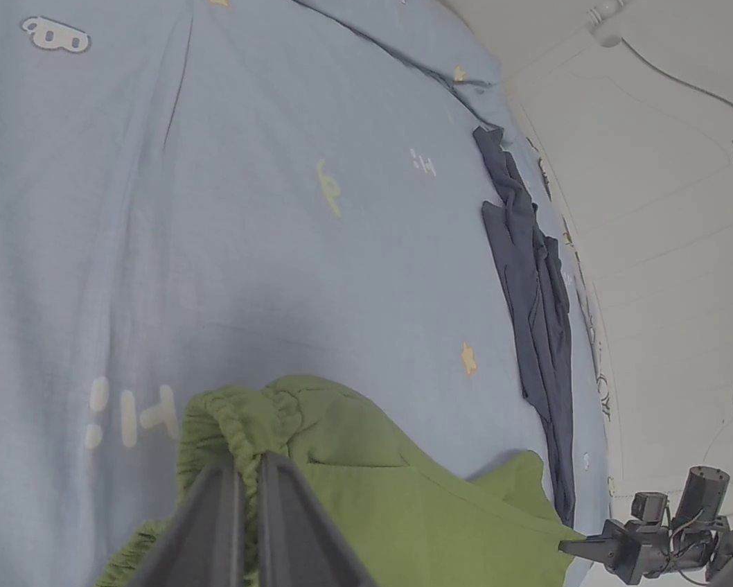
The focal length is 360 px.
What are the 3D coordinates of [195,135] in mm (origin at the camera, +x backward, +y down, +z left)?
(-208, -108, 109)

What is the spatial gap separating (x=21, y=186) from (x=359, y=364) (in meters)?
0.24

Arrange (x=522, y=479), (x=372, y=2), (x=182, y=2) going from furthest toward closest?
(x=372, y=2), (x=522, y=479), (x=182, y=2)

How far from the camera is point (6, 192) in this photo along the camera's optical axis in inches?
4.34

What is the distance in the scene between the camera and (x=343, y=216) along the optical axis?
0.30 m

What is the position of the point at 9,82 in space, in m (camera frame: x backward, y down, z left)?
(-0.116, -0.126, 0.194)

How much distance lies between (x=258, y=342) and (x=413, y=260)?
0.20 metres

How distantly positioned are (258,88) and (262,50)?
0.06m

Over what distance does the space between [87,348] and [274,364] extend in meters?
0.10

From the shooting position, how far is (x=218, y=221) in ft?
0.67

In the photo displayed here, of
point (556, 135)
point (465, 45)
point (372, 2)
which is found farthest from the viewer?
point (556, 135)

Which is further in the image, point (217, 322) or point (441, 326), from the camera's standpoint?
point (441, 326)

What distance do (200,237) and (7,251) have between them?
0.349 ft

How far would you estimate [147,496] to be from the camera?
0.429 ft

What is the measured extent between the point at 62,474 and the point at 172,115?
22.3 centimetres

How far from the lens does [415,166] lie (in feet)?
1.41

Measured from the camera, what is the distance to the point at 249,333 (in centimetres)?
19.8

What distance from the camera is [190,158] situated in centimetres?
20.0

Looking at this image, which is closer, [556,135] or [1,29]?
[1,29]

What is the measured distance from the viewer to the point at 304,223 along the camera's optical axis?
0.26 meters

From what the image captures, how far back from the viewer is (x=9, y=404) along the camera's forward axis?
0.313 feet

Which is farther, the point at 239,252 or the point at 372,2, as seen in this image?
the point at 372,2

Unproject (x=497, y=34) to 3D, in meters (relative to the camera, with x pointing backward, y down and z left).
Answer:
(-1.270, -1.002, -0.588)
